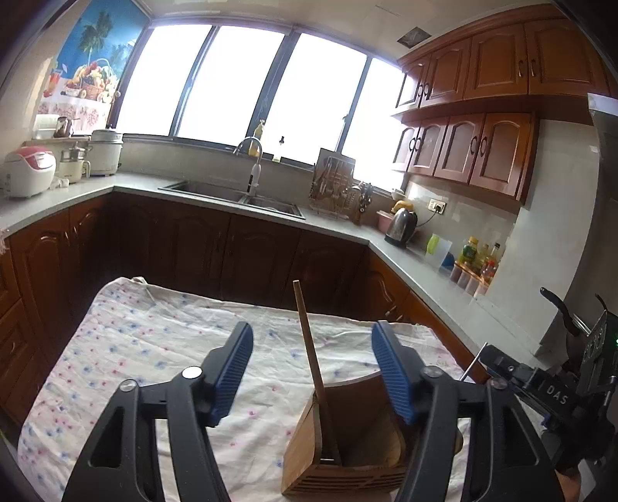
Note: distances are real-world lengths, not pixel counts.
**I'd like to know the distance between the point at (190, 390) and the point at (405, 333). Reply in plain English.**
Approximately 0.513 m.

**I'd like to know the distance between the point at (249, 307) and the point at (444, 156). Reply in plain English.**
Approximately 1.267 m.

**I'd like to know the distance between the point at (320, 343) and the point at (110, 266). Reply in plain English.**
Approximately 1.269 m.

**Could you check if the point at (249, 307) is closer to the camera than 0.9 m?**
Yes.

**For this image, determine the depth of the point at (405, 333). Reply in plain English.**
0.495 m, roughly.

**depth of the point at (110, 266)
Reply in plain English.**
About 0.961 m from the camera.

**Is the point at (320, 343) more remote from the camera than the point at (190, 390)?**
Yes.

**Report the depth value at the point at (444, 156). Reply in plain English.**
That's 1.074 m.

